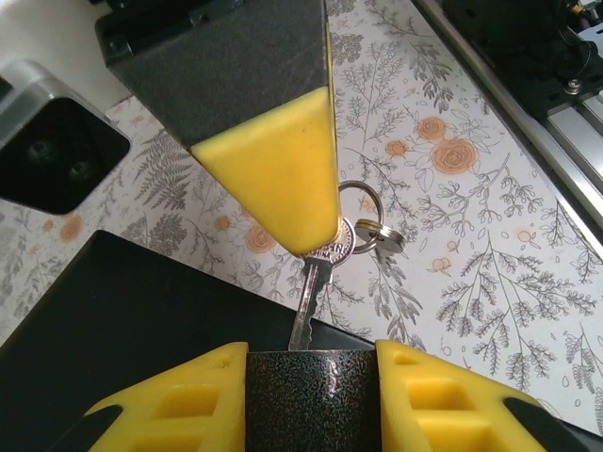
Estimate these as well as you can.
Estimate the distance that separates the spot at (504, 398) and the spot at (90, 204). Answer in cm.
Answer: 56.7 cm.
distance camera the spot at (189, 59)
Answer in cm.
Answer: 8.9 cm.
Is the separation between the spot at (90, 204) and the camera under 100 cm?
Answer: Yes.
